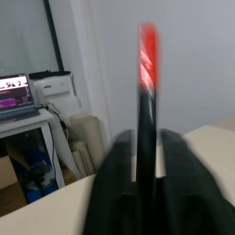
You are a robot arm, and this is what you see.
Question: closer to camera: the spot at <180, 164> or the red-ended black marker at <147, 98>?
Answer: spot at <180, 164>

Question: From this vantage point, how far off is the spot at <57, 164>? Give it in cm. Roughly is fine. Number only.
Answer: 107

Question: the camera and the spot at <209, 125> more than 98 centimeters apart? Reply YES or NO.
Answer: NO

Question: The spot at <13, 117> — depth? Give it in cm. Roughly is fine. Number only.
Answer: 106

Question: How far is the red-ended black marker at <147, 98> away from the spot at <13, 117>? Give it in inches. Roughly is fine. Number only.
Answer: 45

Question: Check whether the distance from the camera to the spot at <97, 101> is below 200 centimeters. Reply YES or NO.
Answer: YES

